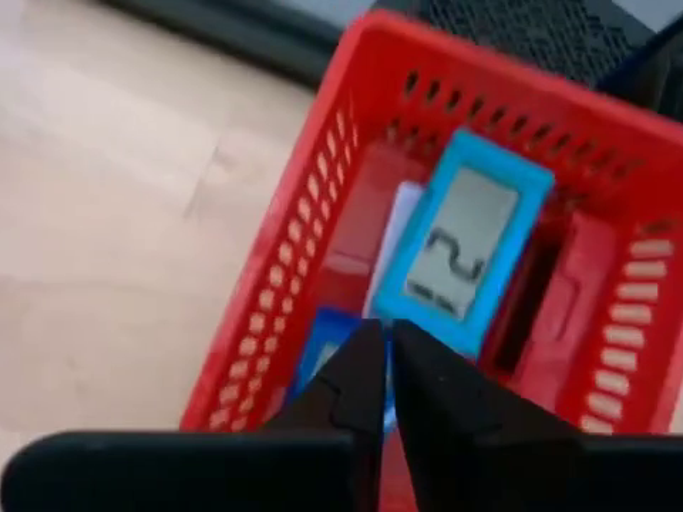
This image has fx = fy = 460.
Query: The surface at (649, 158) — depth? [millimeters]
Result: The depth is 134 mm.
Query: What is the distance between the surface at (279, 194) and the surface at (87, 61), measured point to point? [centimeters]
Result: They're about 12.4 cm apart.
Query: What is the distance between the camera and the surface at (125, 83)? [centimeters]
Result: Depth: 18.3 cm.
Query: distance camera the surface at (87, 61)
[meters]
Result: It's roughly 0.184 m from the lens.
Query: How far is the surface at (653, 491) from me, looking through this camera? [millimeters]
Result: It's about 35 mm away.
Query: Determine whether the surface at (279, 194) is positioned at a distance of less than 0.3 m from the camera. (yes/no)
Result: Yes.
